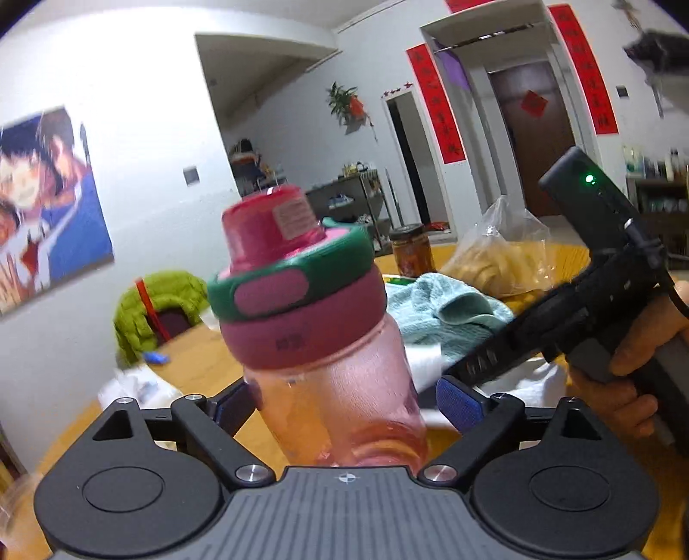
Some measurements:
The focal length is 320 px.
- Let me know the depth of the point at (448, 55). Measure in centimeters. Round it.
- Approximately 243 cm
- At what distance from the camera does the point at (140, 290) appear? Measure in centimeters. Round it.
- Approximately 136 cm
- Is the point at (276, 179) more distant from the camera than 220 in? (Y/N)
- N
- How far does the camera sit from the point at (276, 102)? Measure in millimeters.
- Approximately 3298 mm
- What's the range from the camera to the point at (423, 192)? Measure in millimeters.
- Approximately 2978 mm
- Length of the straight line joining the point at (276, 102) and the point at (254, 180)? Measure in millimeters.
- Approximately 1137 mm
